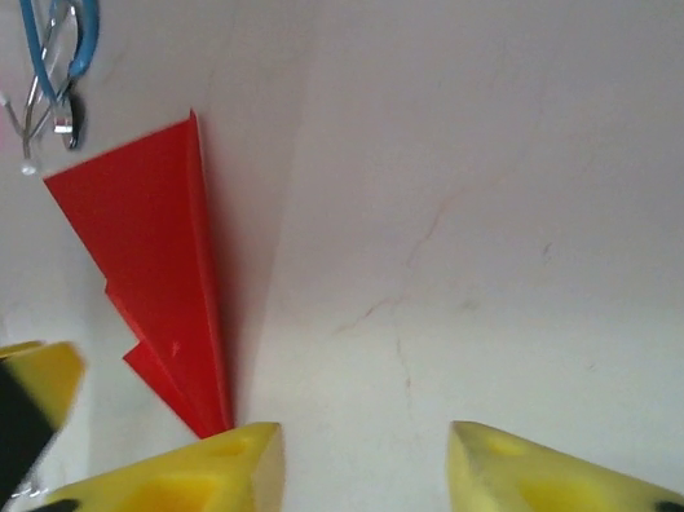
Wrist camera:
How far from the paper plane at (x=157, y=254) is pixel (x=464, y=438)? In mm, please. 230
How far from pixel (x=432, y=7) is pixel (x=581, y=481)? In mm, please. 177
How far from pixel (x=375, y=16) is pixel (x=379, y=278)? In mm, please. 109
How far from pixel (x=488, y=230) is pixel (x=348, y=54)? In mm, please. 101
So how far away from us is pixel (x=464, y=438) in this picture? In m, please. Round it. 0.08
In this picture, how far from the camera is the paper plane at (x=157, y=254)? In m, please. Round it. 0.28
